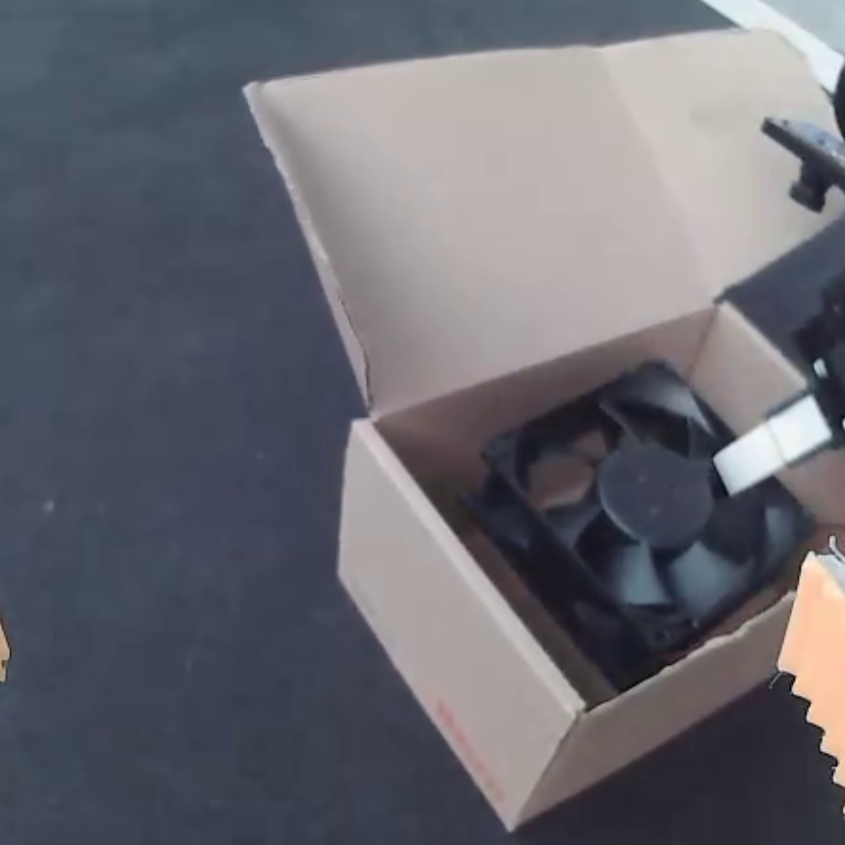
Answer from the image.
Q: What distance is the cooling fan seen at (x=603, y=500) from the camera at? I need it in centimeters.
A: Measured from the camera, the cooling fan seen at (x=603, y=500) is 35.8 centimeters away.
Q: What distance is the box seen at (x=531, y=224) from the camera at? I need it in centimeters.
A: Measured from the camera, the box seen at (x=531, y=224) is 39.2 centimeters away.
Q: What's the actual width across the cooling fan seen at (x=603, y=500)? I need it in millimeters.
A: The breadth of the cooling fan seen at (x=603, y=500) is about 95 millimeters.
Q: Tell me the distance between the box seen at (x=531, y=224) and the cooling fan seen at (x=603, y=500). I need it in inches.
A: The cooling fan seen at (x=603, y=500) lies at a distance from the box seen at (x=531, y=224) of about 4.3 inches.
